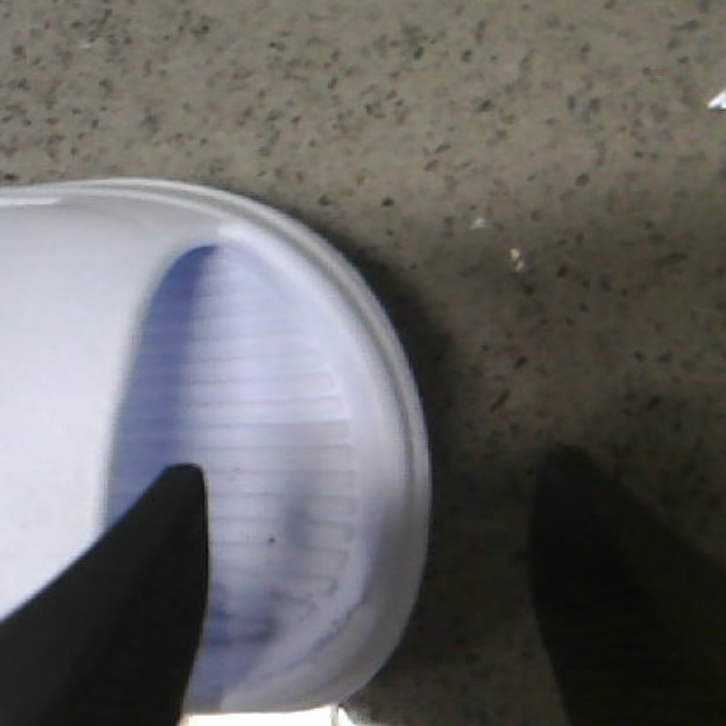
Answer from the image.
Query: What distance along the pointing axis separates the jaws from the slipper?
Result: 3.3 cm
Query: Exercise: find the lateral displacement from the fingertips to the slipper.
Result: 5.9 cm left
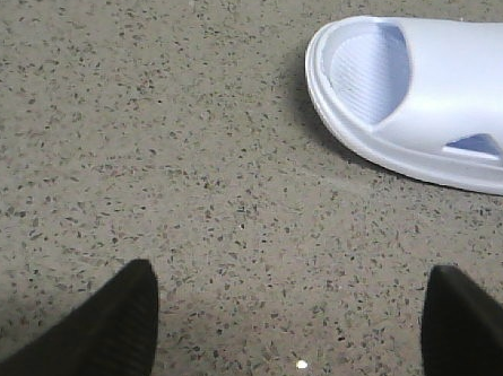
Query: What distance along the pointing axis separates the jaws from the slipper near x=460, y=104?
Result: 15.7 cm
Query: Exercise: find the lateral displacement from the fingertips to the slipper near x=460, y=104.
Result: 8.0 cm right
